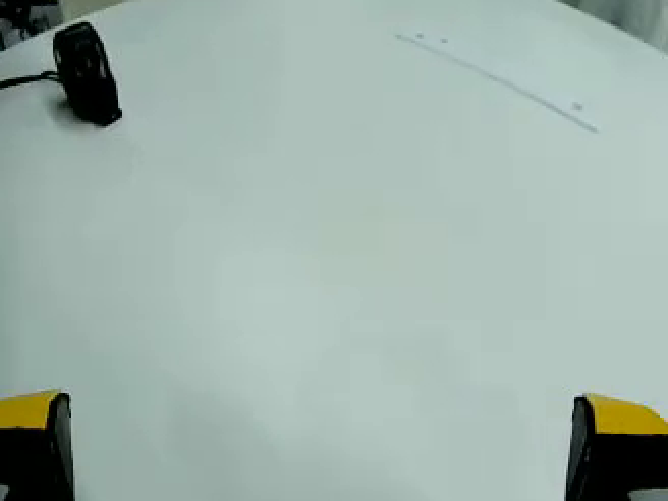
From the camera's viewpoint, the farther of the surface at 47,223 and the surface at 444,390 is the surface at 47,223.
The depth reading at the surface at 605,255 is 29 centimetres.
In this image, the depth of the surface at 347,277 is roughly 27 centimetres.
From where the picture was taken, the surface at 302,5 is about 57 centimetres away.
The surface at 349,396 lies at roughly 22 centimetres from the camera.
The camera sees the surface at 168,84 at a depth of 40 centimetres.
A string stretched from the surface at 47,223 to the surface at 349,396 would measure 24 centimetres.
